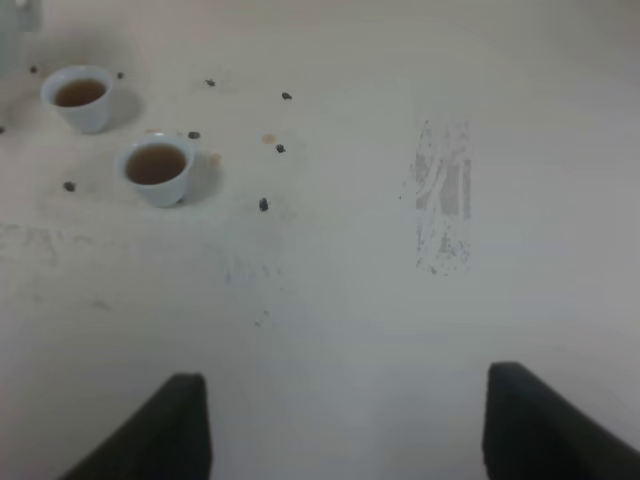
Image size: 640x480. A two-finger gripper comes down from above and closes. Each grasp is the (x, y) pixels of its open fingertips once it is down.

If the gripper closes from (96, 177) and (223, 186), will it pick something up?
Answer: Yes

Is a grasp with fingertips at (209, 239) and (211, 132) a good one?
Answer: No

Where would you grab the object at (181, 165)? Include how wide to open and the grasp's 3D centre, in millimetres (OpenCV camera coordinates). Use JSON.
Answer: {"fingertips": [[105, 197], [216, 165]], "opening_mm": 67, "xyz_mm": [-95, -25, 303]}

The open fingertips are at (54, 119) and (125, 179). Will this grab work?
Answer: No

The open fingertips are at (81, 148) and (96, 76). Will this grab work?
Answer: Yes

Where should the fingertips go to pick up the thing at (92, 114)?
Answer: [[36, 126], [136, 95]]

